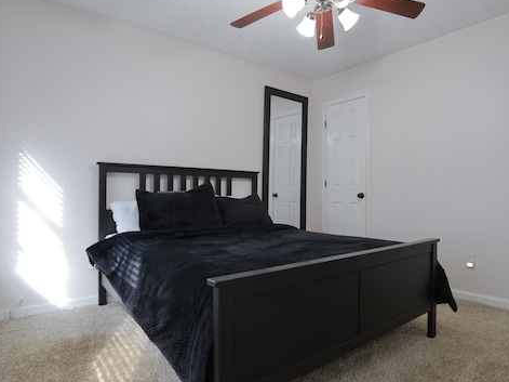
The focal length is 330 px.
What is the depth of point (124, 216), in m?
2.66
